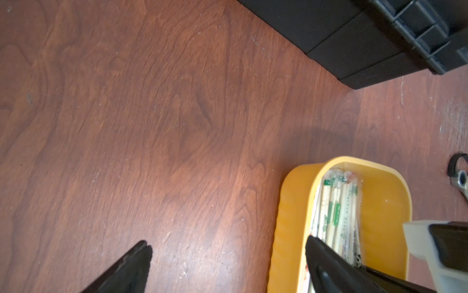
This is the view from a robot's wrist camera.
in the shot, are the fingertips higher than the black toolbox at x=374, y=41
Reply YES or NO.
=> NO.
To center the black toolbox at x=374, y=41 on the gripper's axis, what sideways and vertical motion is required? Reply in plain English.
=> Move 15.7 cm to the right and 10.5 cm up.
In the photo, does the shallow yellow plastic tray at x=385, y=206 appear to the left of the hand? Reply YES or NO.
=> NO
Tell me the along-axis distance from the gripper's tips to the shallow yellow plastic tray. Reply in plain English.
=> Close to 10.3 cm.
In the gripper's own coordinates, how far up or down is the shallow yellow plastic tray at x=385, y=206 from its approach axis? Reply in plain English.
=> The gripper should go 7.9 cm down.
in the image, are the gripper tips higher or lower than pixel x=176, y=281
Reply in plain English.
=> The gripper tips are higher in the image.
